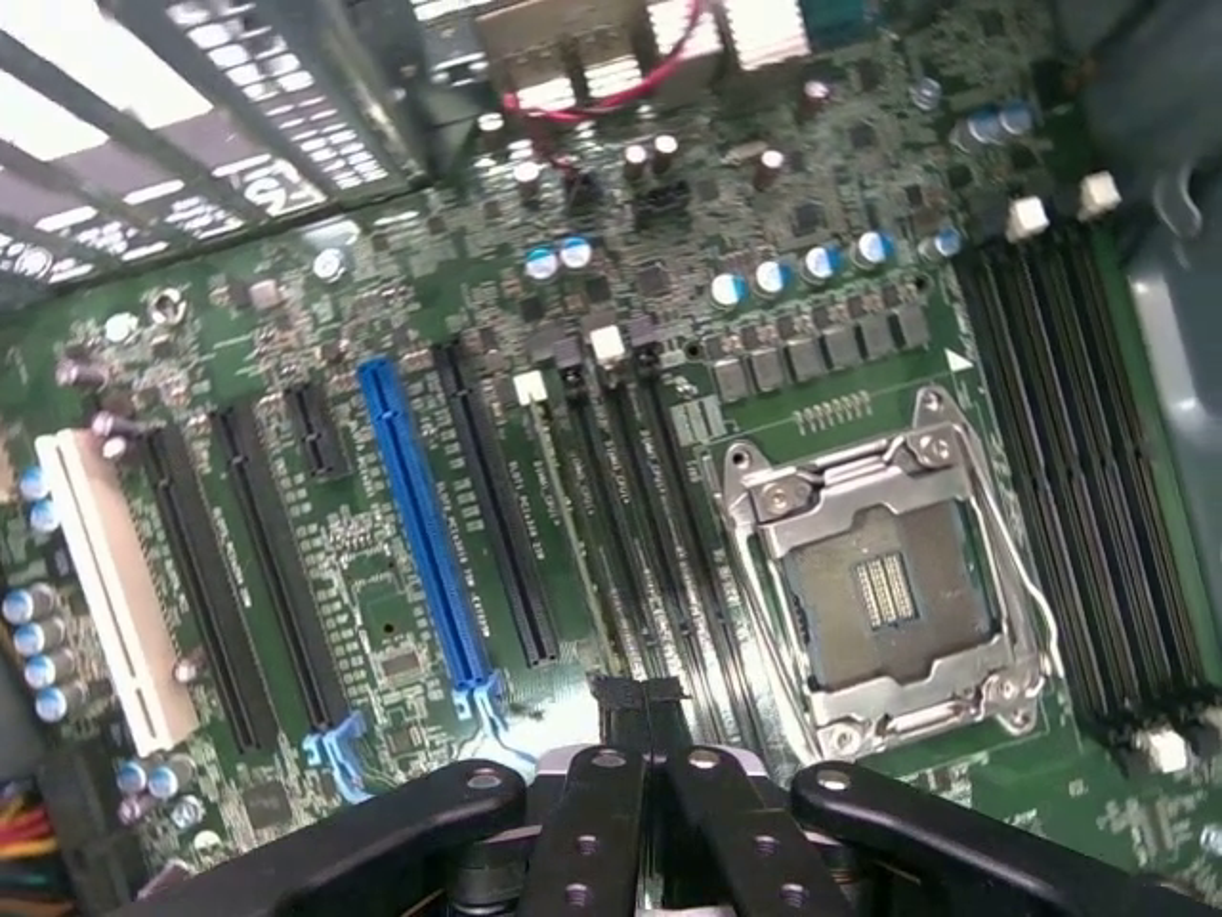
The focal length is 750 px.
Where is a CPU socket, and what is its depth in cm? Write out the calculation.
Position in the image: (886, 593)
Opposite edges: (849, 449), (930, 734)
Size in pixels = √((930 - 849)² + (734 - 449)²) = 296 px
Actual size ≈ 8.3 cm
Depth = focal length · actual size / size in pixels = 750 · 8.3 / 296 = 21.0 cm
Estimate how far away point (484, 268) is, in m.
0.20
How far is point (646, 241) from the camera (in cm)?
20.6
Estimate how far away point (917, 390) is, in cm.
20.9
